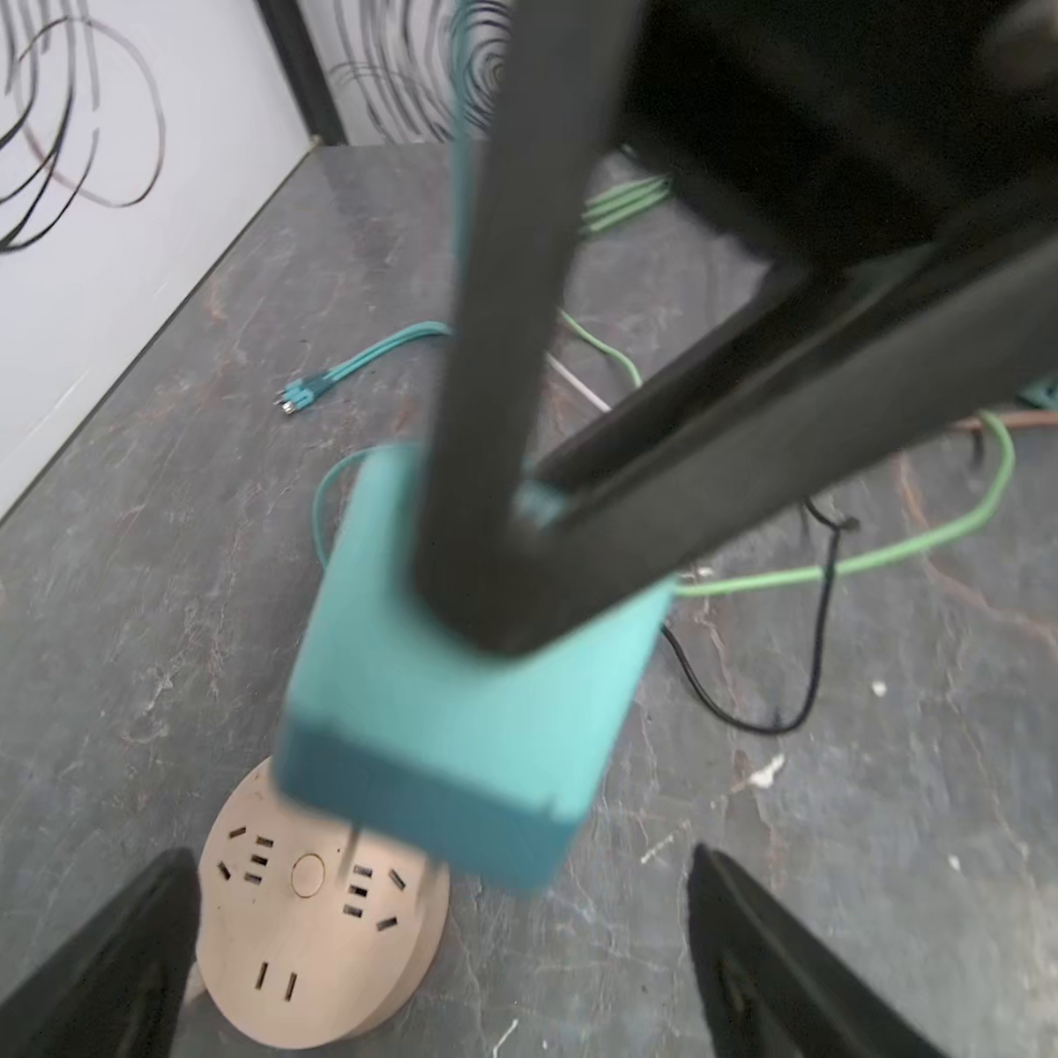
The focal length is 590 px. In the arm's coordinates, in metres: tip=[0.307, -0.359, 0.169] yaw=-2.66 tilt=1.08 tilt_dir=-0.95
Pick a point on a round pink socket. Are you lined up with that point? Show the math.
Round pink socket: pixel (301, 953)
Spot straight below the gripper: (439, 879)
Error right in the picture ≈ -0.090 m
Error up in the picture ≈ -0.005 m
Picture right, in the arm's axes = (cos(yaw), sin(yaw)) = (cos(-2.66), sin(-2.66)) = (-0.886, -0.463)
Picture up, in the arm's axes = (-sin(yaw), cos(yaw)) = (0.463, -0.886)
Move = error right × picture right + error up × picture up = -0.090 × (-0.886, -0.463) + (-0.005) × (0.463, -0.886) = (0.077, 0.046) m
Goal = tip + move = (0.307, -0.359) + (0.077, 0.046) = (0.384, -0.313) m
Distance to move = √(0.077² + 0.046²) = 0.090 m
Lined up (within 0.02 m)? 0.090 ≥ 0.02, so no
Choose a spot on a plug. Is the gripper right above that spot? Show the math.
Plug: pixel (455, 697)
Spot straight below the gripper: (439, 879)
Error right in the picture ≈ 0.012 m
Error up in the picture ≈ 0.014 m
Picture right, in the arm's axes = (cos(yaw), sin(yaw)) = (cos(-2.66), sin(-2.66)) = (-0.886, -0.463)
Picture up, in the arm's axes = (-sin(yaw), cos(yaw)) = (0.463, -0.886)
Move = error right × picture right + error up × picture up = 0.012 × (-0.886, -0.463) + 0.014 × (0.463, -0.886) = (-0.004, -0.018) m
Goal = tip + move = (0.307, -0.359) + (-0.004, -0.018) = (0.303, -0.377) m
Distance to move = √((-0.004)² + (-0.018)²) = 0.018 m
Lined up (within 0.02 m)? 0.018 < 0.02, so yes
